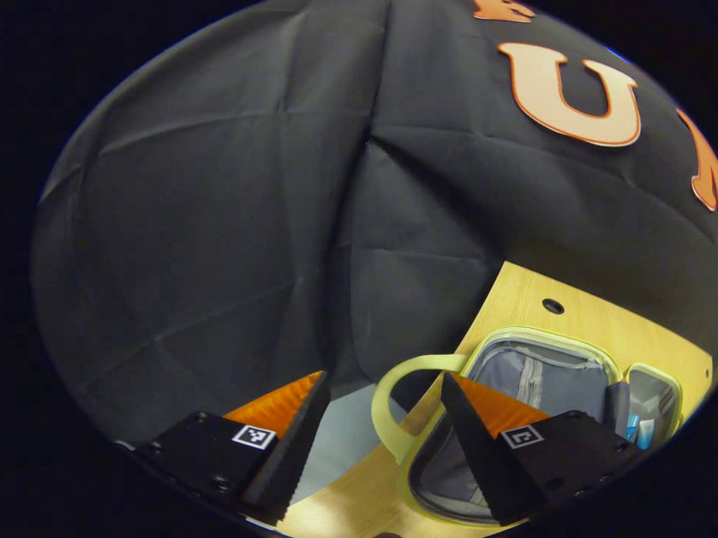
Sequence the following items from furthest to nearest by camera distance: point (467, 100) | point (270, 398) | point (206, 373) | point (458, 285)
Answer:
point (458, 285) → point (206, 373) → point (467, 100) → point (270, 398)

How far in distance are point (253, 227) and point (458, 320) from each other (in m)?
0.621

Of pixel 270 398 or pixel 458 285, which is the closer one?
pixel 270 398

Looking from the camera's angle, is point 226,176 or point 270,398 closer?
point 270,398

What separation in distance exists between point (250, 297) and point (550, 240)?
692 millimetres

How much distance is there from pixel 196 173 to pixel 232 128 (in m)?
0.114

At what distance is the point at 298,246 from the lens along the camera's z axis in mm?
527

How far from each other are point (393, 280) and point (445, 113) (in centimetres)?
52.0

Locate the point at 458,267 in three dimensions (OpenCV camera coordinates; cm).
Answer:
(27.0, -0.4, 61.4)

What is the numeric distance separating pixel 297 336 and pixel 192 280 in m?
0.329

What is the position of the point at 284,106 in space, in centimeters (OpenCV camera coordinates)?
(-16.3, -37.1, 36.1)

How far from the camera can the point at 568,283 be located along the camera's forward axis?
0.426m

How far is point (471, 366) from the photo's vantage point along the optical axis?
0.699 feet

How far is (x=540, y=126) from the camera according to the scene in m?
0.282

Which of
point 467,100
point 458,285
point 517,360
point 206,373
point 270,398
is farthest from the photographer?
point 458,285

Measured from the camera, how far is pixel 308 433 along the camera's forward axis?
8.4 centimetres

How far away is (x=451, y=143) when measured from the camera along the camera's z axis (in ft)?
1.437

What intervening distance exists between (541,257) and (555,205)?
0.518 feet

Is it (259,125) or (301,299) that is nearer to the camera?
(259,125)

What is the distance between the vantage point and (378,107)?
47.9 cm

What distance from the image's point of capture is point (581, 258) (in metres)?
0.370

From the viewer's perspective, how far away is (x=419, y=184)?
0.555 m

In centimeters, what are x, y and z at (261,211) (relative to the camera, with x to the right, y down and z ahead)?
(-19.8, -13.1, 44.1)
